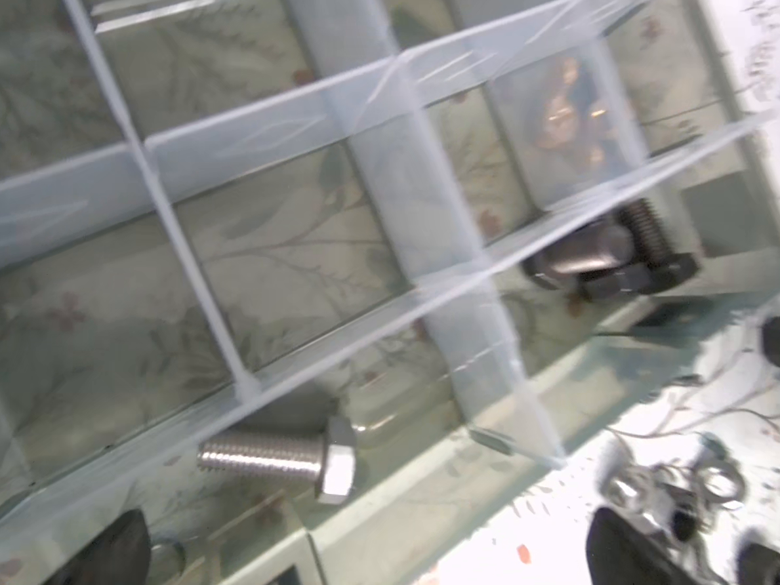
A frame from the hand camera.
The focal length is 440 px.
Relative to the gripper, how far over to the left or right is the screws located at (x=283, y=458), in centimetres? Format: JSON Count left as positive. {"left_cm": 2.7}
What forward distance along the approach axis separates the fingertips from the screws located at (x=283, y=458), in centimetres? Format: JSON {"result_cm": 4.1}
